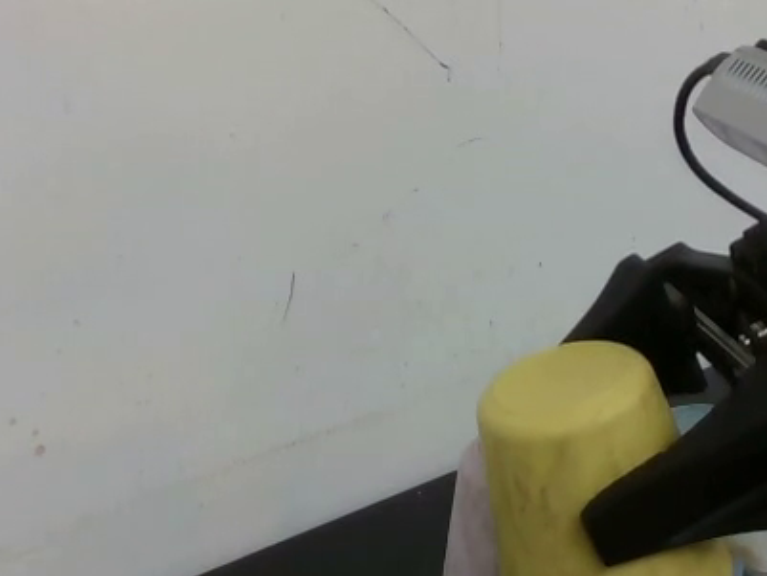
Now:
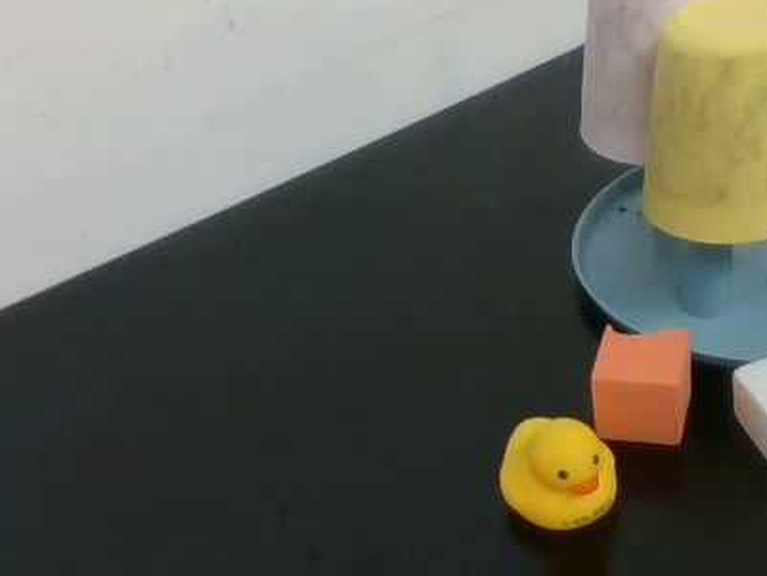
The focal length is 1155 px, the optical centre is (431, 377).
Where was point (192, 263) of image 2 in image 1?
out of view
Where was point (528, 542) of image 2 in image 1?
out of view
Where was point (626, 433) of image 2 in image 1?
out of view
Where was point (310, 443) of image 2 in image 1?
out of view
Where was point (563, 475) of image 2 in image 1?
out of view
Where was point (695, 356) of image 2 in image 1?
out of view
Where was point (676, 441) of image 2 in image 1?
out of view
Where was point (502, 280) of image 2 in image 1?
out of view
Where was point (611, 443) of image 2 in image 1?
out of view
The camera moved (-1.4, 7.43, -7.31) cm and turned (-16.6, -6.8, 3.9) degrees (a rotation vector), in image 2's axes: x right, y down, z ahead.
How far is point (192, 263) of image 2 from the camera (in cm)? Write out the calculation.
In image 1: out of view, so can't triangulate
Depth ≈ 64.3 cm
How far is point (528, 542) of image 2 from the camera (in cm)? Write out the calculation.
In image 1: out of view, so can't triangulate
Depth ≈ 45.9 cm
